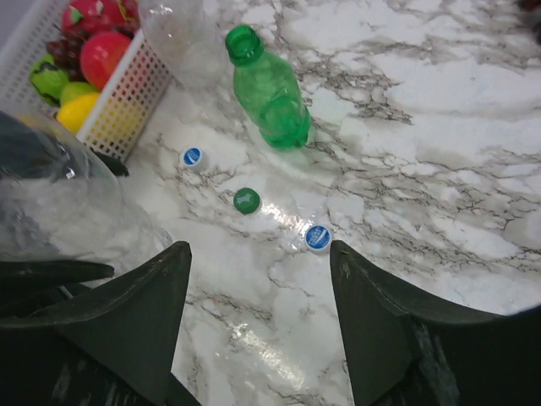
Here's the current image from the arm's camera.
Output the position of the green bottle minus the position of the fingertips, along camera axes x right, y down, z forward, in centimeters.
(0.1, -12.3, 15.6)
